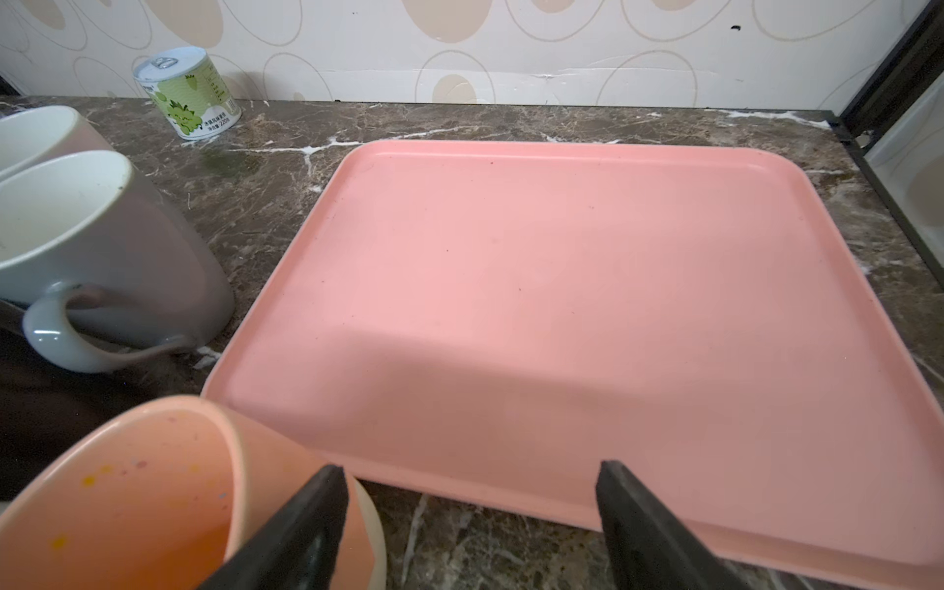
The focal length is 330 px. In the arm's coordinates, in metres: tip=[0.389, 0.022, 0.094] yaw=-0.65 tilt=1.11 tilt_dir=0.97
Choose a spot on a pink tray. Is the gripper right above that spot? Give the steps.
Pink tray: pixel (519, 312)
Spot straight below the gripper: (481, 508)
Offset right in the image ≈ 0.026 m
Offset up in the image ≈ 0.104 m
Image right, in the arm's axes = (cos(yaw), sin(yaw)) = (cos(-0.65), sin(-0.65)) = (0.796, -0.605)
Image up, in the arm's axes = (-sin(yaw), cos(yaw)) = (0.605, 0.796)
Move = offset right × image right + offset up × image up = 0.026 × (0.796, -0.605) + 0.104 × (0.605, 0.796) = (0.084, 0.067) m
Target = tip + move = (0.389, 0.022) + (0.084, 0.067) = (0.473, 0.089) m
Distance to move = √(0.084² + 0.067²) = 0.107 m
Lined up (within 0.02 m)? 0.107 ≥ 0.02, so no
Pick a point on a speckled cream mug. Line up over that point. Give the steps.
Speckled cream mug: pixel (113, 539)
Spot straight below the gripper: (481, 508)
Offset right in the image ≈ -0.116 m
Offset up in the image ≈ -0.011 m
Image right, in the arm's axes = (cos(yaw), sin(yaw)) = (cos(-0.65), sin(-0.65)) = (0.796, -0.605)
Image up, in the arm's axes = (-sin(yaw), cos(yaw)) = (0.605, 0.796)
Move = offset right × image right + offset up × image up = -0.116 × (0.796, -0.605) + (-0.011) × (0.605, 0.796) = (-0.099, 0.061) m
Target = tip + move = (0.389, 0.022) + (-0.099, 0.061) = (0.290, 0.083) m
Distance to move = √((-0.099)² + 0.061²) = 0.116 m
Lined up already (within 0.02 m)? 0.116 ≥ 0.02, so no
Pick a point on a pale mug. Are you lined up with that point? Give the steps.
Pale mug: pixel (103, 252)
Spot straight below the gripper: (481, 508)
Offset right in the image ≈ -0.171 m
Offset up in the image ≈ 0.091 m
Image right, in the arm's axes = (cos(yaw), sin(yaw)) = (cos(-0.65), sin(-0.65)) = (0.796, -0.605)
Image up, in the arm's axes = (-sin(yaw), cos(yaw)) = (0.605, 0.796)
Move = offset right × image right + offset up × image up = -0.171 × (0.796, -0.605) + 0.091 × (0.605, 0.796) = (-0.081, 0.176) m
Target = tip + move = (0.389, 0.022) + (-0.081, 0.176) = (0.308, 0.198) m
Distance to move = √((-0.081)² + 0.176²) = 0.194 m
Lined up (within 0.02 m)? 0.194 ≥ 0.02, so no
